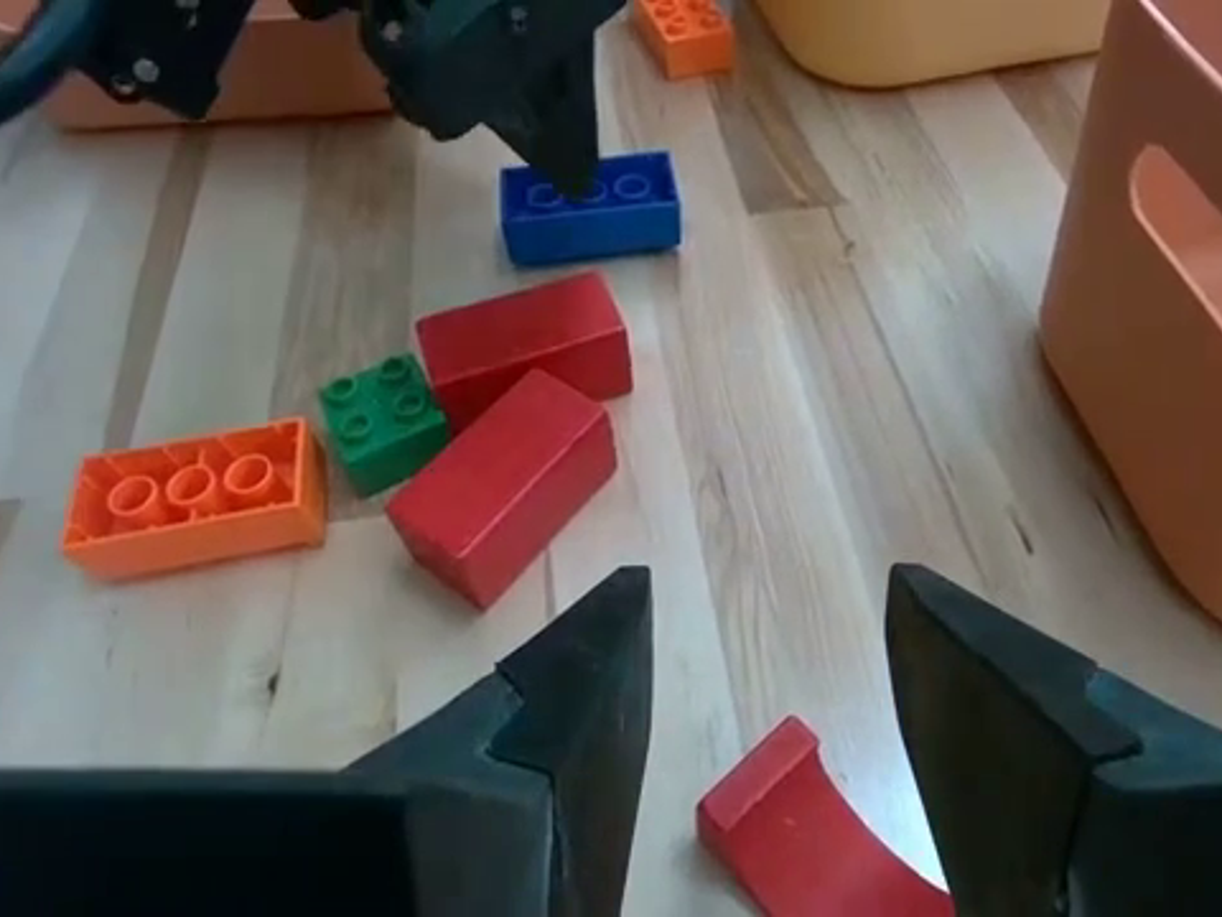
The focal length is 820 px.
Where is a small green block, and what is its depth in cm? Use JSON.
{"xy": [383, 416], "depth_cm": 24.8}
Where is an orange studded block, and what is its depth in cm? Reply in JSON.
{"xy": [212, 497], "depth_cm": 23.0}
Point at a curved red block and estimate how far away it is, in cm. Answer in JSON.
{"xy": [785, 831], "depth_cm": 18.3}
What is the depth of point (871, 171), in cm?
34.0
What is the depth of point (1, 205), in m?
0.339
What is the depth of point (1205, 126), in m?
0.169
